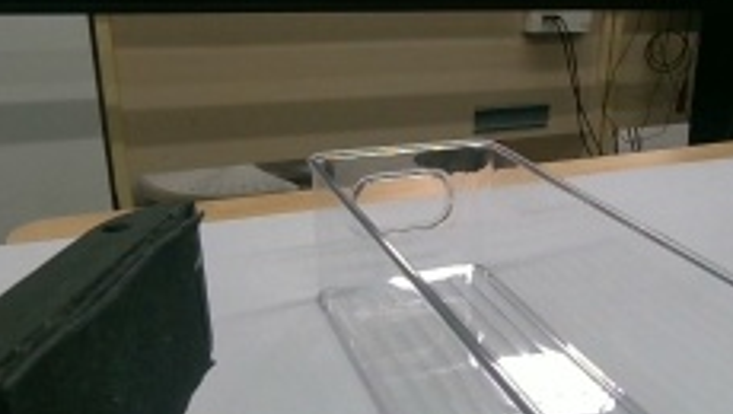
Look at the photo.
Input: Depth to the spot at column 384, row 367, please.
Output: Roughly 0.29m
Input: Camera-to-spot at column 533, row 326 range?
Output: Roughly 0.31m
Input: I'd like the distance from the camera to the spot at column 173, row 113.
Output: Roughly 1.47m
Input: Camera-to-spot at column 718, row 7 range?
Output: Roughly 1.39m
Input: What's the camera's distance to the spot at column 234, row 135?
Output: Roughly 1.53m
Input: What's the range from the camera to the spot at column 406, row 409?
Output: Roughly 0.27m
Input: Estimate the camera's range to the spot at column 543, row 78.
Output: Roughly 1.69m
